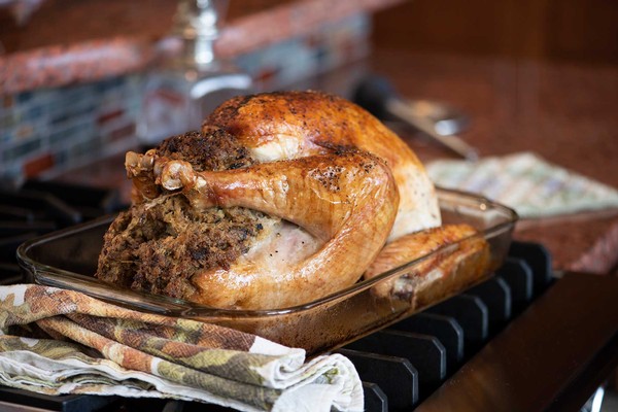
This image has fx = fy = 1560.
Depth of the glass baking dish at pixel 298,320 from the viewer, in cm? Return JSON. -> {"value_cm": 116.4}
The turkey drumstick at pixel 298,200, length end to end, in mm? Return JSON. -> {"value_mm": 203}
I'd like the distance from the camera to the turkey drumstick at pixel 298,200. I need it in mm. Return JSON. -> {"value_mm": 1204}
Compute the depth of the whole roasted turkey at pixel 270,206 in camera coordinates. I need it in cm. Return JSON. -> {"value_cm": 118.8}
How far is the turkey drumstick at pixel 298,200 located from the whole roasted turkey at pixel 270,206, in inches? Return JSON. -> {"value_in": 1.1}
